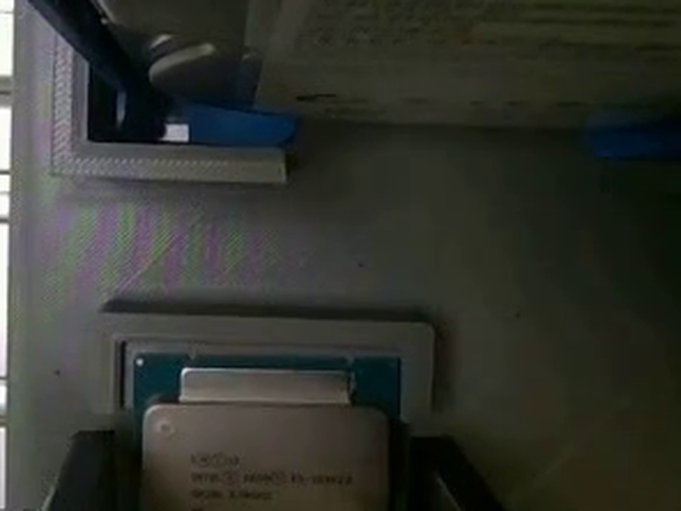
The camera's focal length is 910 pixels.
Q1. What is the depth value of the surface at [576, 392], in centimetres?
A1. Depth: 17.4 centimeters.

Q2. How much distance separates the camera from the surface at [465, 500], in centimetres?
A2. Maybe 12.9 centimeters.

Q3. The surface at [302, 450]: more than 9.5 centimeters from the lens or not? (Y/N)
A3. Y.

